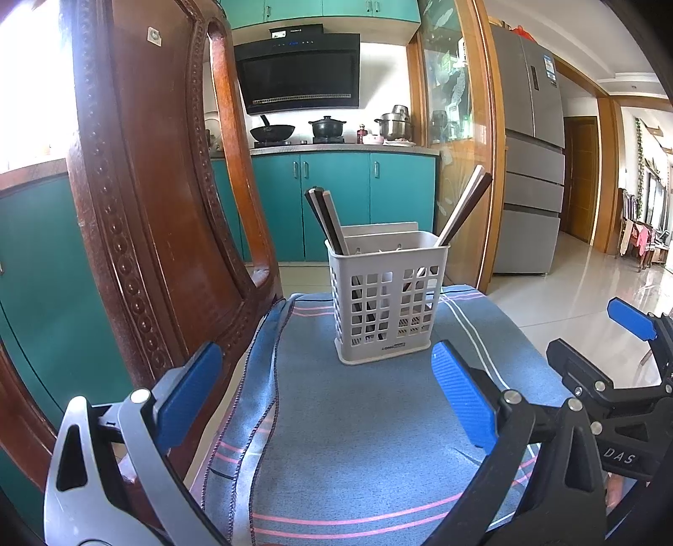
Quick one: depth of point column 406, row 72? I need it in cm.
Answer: 163 centimetres.
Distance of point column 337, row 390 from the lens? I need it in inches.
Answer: 11 inches.
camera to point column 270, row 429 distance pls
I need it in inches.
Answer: 9 inches.
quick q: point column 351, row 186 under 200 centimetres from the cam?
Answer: Yes.
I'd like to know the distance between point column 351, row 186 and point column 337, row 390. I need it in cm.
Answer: 143 centimetres.
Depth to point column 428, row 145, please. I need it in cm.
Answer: 166 centimetres.
